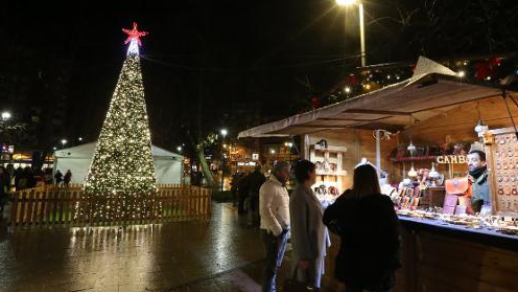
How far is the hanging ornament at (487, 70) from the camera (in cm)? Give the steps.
Opposite edges: (474, 64), (500, 64)
Actual size ≈ 27.9 cm
Size in the image = 500 − 474 = 26 px
Focal length ≈ 300 px
Depth = focal length × actual size / size in the image = 300 × 27.9 / 26 = 321.9 cm
